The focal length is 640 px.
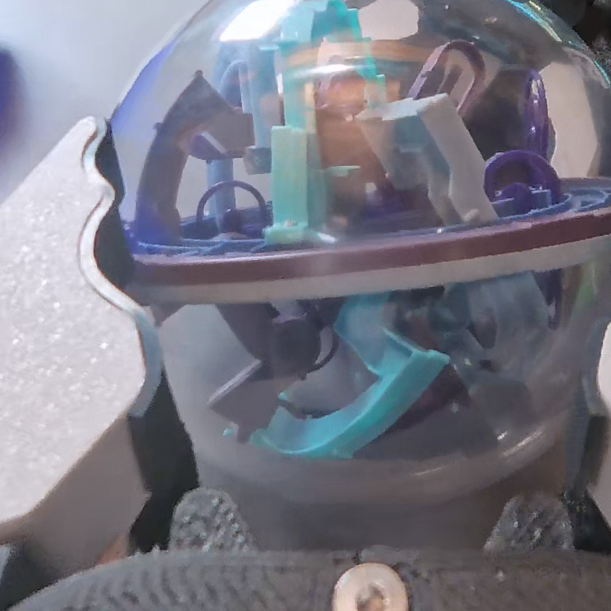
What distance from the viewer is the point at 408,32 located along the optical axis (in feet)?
0.427

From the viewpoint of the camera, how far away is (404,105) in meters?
0.123

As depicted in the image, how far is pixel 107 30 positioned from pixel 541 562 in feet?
1.294

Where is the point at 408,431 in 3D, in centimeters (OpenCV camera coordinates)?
(2.2, 2.5, 13.9)

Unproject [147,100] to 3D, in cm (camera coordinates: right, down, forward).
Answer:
(-3.4, -4.5, 13.7)

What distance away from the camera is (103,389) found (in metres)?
0.078

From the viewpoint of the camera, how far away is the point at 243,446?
14.6 centimetres

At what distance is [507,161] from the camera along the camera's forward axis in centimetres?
12.5

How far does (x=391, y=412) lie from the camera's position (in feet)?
0.439

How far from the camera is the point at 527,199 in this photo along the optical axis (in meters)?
0.124

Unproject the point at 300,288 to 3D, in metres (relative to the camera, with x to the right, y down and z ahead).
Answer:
(0.000, -0.004, 0.113)

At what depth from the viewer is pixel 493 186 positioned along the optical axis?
0.410 ft

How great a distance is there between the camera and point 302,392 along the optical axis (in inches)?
5.40
